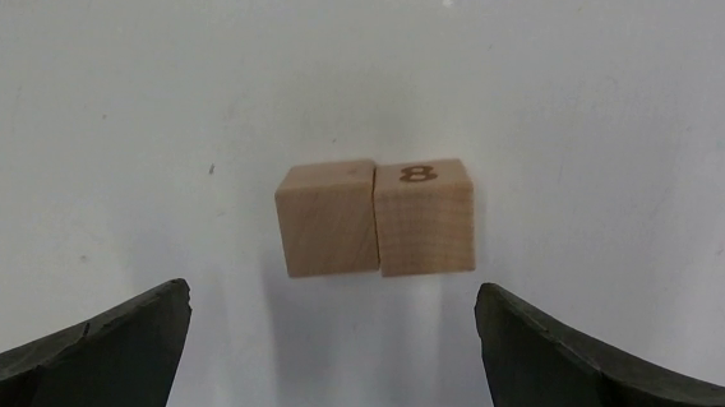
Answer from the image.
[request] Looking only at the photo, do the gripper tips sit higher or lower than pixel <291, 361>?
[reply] higher
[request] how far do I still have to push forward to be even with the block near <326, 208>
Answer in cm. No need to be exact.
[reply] about 2cm
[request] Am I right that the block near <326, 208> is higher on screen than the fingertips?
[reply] yes
